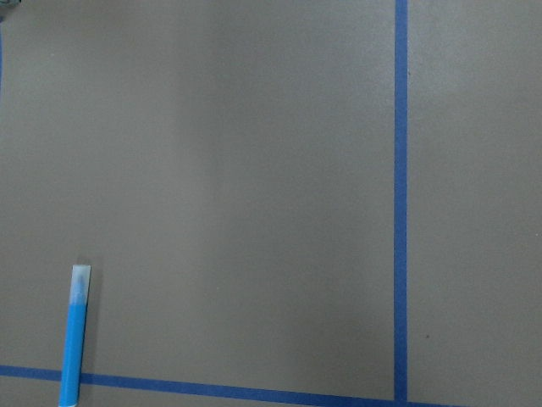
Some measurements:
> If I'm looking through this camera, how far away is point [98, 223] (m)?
0.373m
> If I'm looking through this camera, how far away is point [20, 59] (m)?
0.402m
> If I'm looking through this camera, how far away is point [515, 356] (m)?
0.298m
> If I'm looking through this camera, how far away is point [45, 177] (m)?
0.388m
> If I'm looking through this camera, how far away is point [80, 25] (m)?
0.391m
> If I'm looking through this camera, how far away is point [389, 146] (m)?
0.326m
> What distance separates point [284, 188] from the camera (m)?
0.341m
